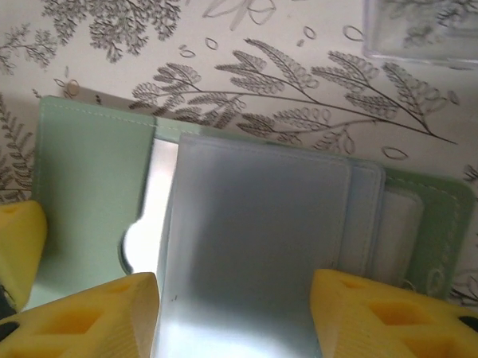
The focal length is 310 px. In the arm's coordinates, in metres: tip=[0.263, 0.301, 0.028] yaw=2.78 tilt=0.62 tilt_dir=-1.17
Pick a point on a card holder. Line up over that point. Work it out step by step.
Card holder: pixel (87, 175)
Where the gripper would land: (246, 277)
Offset right in the image ≈ -0.067 m
Offset up in the image ≈ 0.033 m
Image right, in the arm's axes = (cos(yaw), sin(yaw)) = (cos(2.78), sin(2.78)) = (-0.935, 0.354)
Image up, in the arm's axes = (-sin(yaw), cos(yaw)) = (-0.354, -0.935)
Move = offset right × image right + offset up × image up = -0.067 × (-0.935, 0.354) + 0.033 × (-0.354, -0.935) = (0.051, -0.055) m
Target = tip + move = (0.263, 0.301) + (0.051, -0.055) = (0.314, 0.246) m
Distance to move = √(0.051² + (-0.055)²) = 0.075 m
Lined up before moving (within 0.02 m)? 0.075 ≥ 0.02, so no
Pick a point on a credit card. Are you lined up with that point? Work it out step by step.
Credit card: pixel (254, 231)
Where the gripper would land: (246, 277)
Offset right in the image ≈ 0.004 m
Offset up in the image ≈ 0.015 m
Image right, in the arm's axes = (cos(yaw), sin(yaw)) = (cos(2.78), sin(2.78)) = (-0.935, 0.354)
Image up, in the arm's axes = (-sin(yaw), cos(yaw)) = (-0.354, -0.935)
Move = offset right × image right + offset up × image up = 0.004 × (-0.935, 0.354) + 0.015 × (-0.354, -0.935) = (-0.009, -0.013) m
Target = tip + move = (0.263, 0.301) + (-0.009, -0.013) = (0.254, 0.288) m
Distance to move = √((-0.009)² + (-0.013)²) = 0.016 m
Lined up (within 0.02 m)? 0.016 < 0.02, so yes
